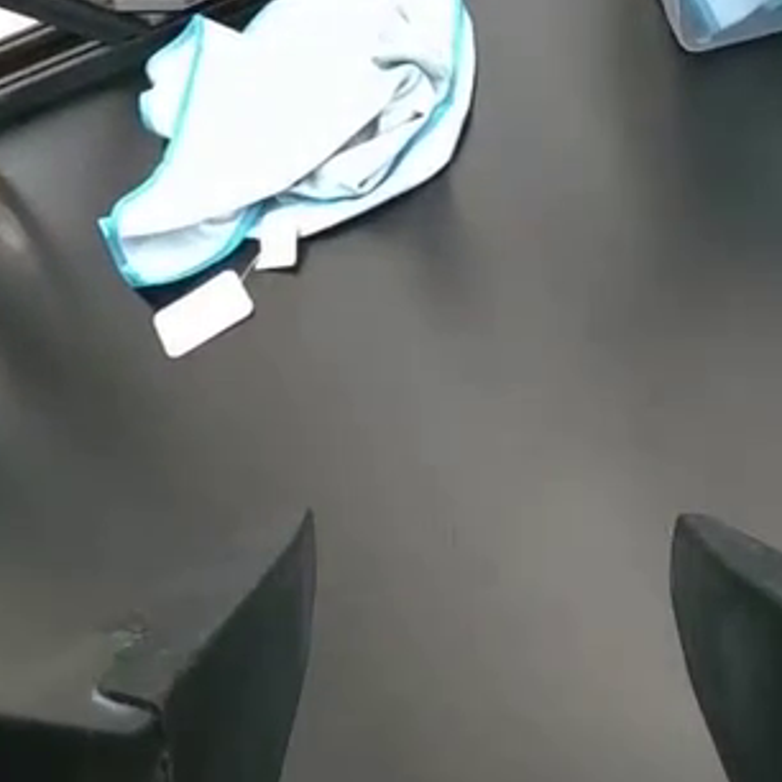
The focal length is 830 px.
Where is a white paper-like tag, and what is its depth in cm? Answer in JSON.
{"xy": [218, 305], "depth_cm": 44.1}
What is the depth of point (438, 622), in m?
0.33
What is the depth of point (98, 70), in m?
0.57
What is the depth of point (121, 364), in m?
0.44
